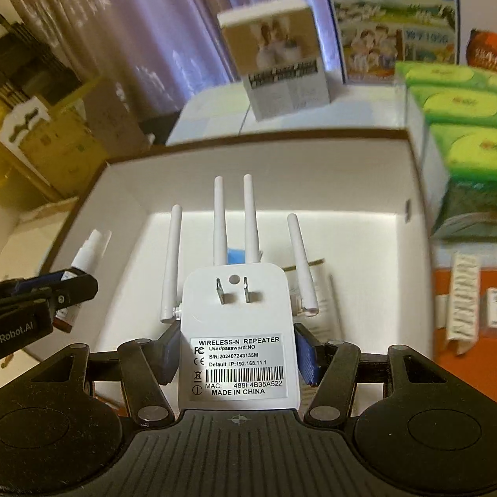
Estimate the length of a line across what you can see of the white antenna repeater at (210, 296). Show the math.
Real size ≈ 6.3 cm
Edges: (162, 301), (289, 289)
Size in pixels = √((289 − 162)² + (301 − 289)²) = 128 px
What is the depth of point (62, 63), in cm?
125.2
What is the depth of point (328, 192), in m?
0.295
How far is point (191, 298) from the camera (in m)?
0.134
